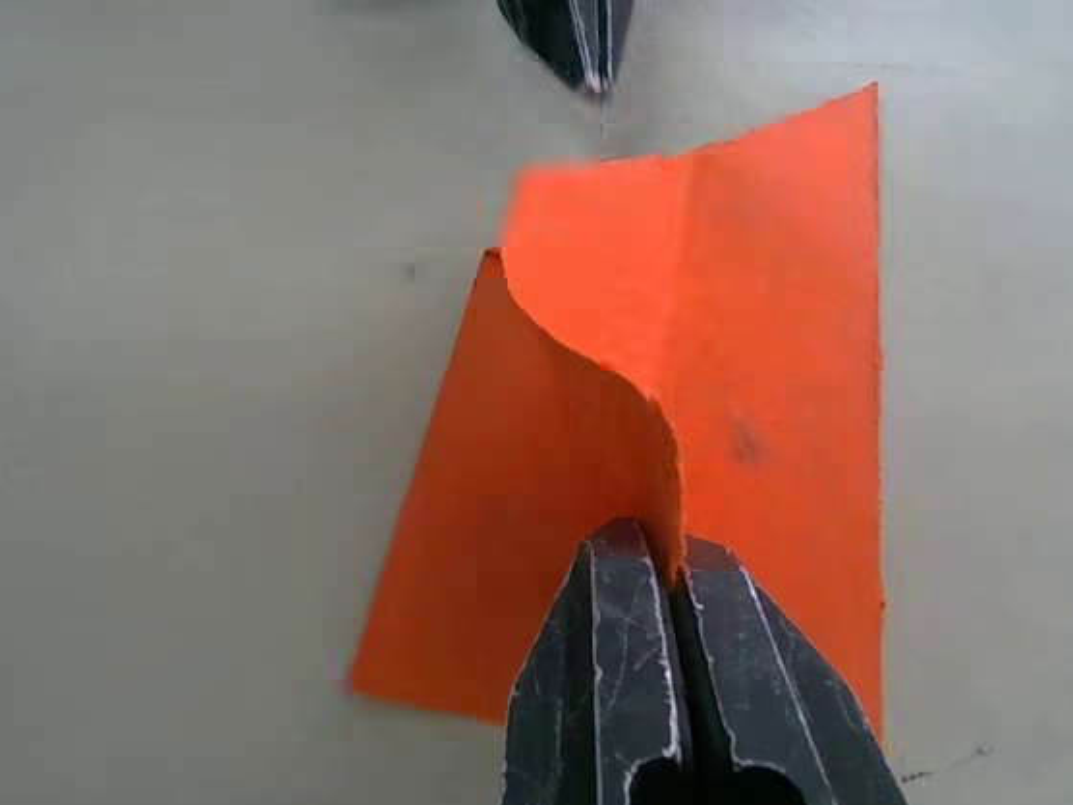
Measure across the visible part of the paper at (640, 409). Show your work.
True size ≈ 7.5 cm
Edge pixels: (435, 409), (877, 409)
Size in the image = 877 − 435 = 442 px
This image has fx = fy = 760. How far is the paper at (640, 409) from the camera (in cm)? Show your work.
Distance = focal length × true size / size in the image = 760 × 7.5 / 442 = 12.9 cm
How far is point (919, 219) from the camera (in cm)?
15.3
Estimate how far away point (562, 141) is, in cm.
15.6
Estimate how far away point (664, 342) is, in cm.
12.4
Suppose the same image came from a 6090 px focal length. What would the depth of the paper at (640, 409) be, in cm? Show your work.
Distance = focal length × true size / size in the image = 6090 × 7.5 / 442 = 103.3 cm
